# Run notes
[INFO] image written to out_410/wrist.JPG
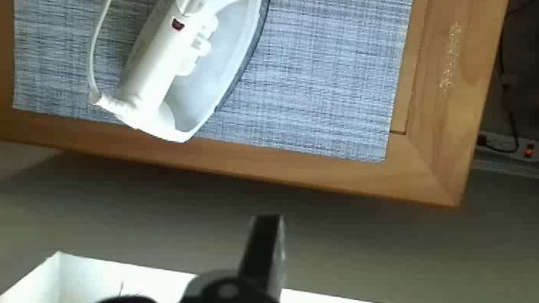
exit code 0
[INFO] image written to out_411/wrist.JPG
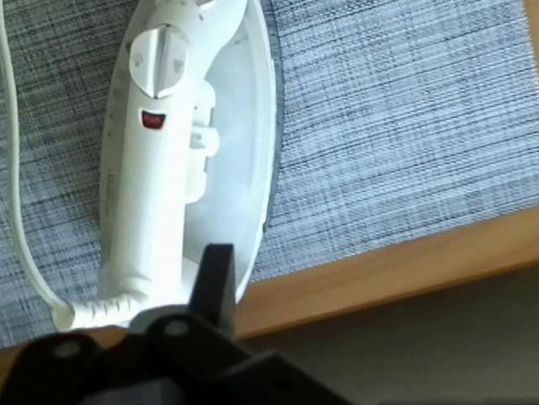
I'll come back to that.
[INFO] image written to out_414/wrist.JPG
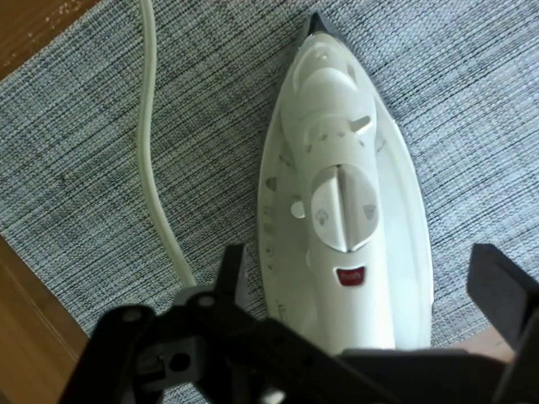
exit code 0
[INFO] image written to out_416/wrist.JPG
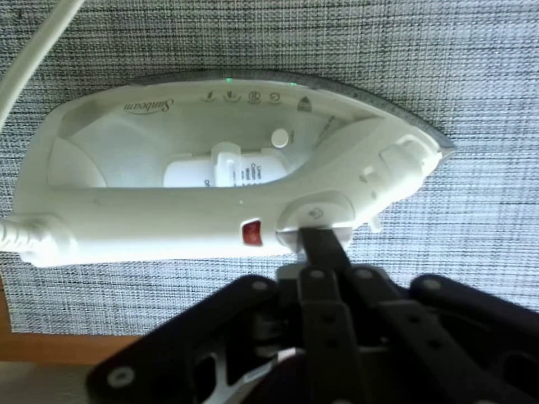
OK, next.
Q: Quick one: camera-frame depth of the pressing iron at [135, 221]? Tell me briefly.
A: I'd say 17.2cm.
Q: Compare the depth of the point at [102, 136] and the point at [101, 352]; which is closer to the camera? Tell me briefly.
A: The point at [102, 136], it seems.
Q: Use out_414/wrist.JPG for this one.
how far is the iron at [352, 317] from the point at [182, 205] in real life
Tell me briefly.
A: About 16.5cm, straight-line.
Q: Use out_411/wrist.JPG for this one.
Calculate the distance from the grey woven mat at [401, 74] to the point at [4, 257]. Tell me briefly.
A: Looks like 31.0cm.
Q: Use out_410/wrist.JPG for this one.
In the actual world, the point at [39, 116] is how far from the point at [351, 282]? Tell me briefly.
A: Looks like 42.1cm.
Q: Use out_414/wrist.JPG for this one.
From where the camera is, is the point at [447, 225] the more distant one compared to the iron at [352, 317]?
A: Yes.
